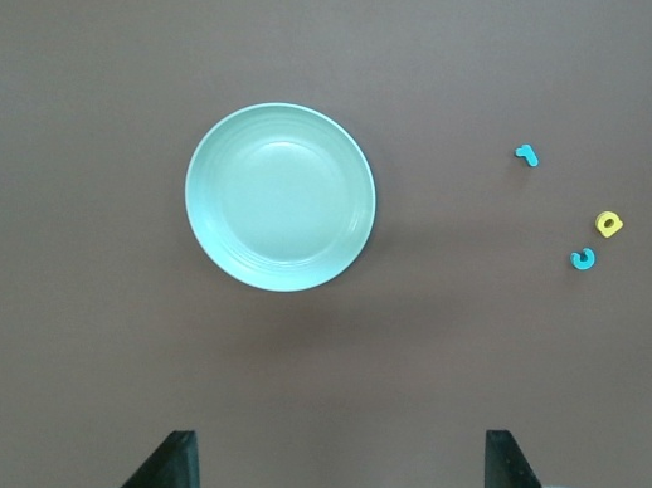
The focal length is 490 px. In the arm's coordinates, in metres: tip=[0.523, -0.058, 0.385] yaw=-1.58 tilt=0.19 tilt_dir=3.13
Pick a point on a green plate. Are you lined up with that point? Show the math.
Green plate: at (282, 196)
Going straight down, the gripper lands at: (364, 220)
Offset right in the image: about -0.088 m
Offset up in the image: about 0.024 m
Image right, in the arm's axes = (cos(yaw), sin(yaw)) = (cos(-1.58), sin(-1.58)) = (-0.009, -1.000)
Image up, in the arm's axes = (-sin(yaw), cos(yaw)) = (1.000, -0.009)
Move = offset right * image right + offset up * image up = -0.088 * (-0.009, -1.000) + 0.024 * (1.000, -0.009) = (0.025, 0.088) m
New position = tip + move = (0.523, -0.058) + (0.025, 0.088) = (0.548, 0.030) m
Distance to move = sqrt(0.025^2 + 0.088^2) = 0.091 m
Lined up (within 0.02 m)? 0.091 >= 0.02, so no
